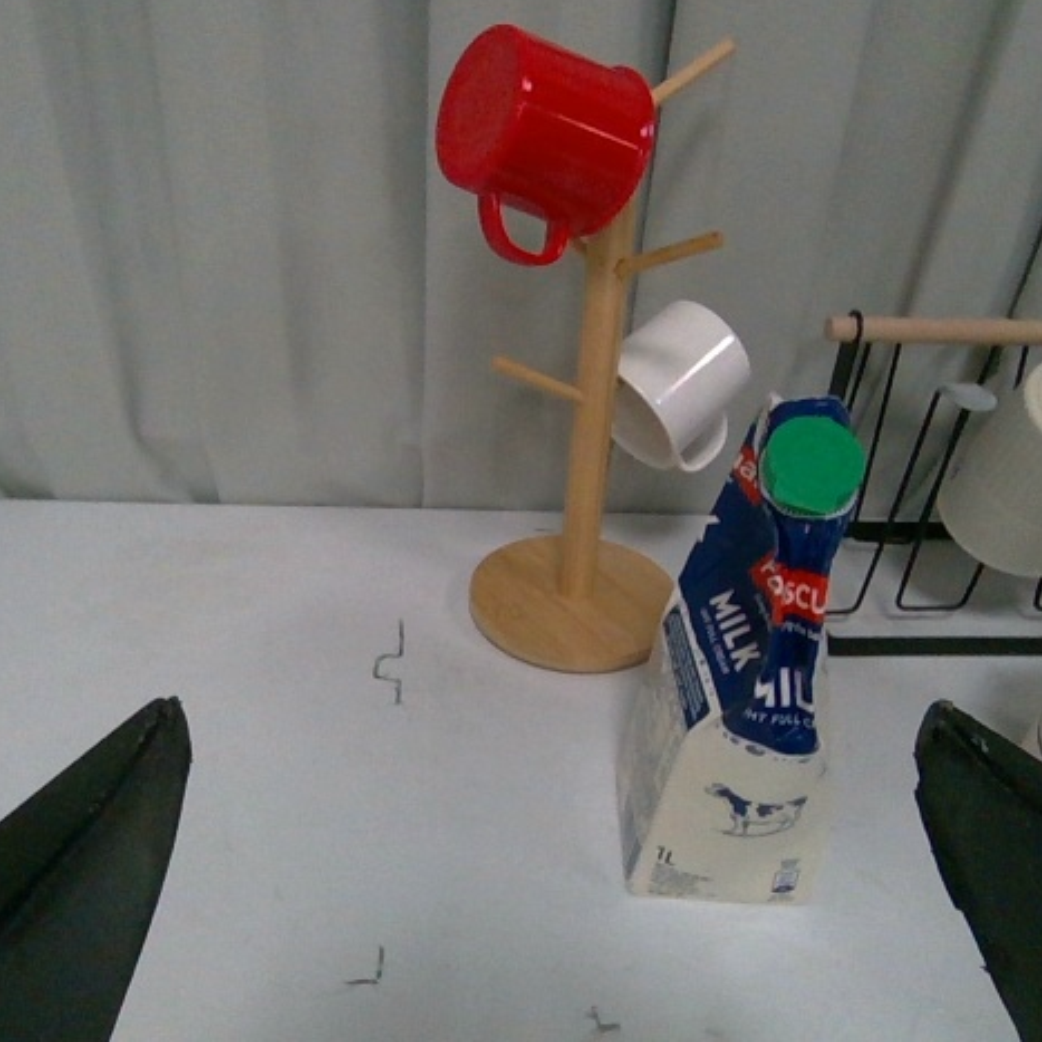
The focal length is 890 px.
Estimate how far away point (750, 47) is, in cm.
43.9
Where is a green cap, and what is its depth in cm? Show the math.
Location: (815, 462)
Edge pixels: (761, 466), (864, 466)
Size in pixels = 864 - 761 = 103 px
Physical size ~ 3.0 cm
Distance = focal length * physical size / size in pixels = 890 * 3.0 / 103 = 25.9 cm
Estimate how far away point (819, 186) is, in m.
0.479
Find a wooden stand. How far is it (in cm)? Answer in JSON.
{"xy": [572, 601], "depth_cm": 52.5}
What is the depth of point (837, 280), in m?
0.526
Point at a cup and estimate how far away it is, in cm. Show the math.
Location: (541, 128)
Edge pixels: (500, 254), (572, 53)
Size in pixels = sqrt((572 - 500)**2 + (254 - 53)**2) = 214 px
Physical size ~ 8.3 cm
Distance = focal length * physical size / size in pixels = 890 * 8.3 / 214 = 34.5 cm
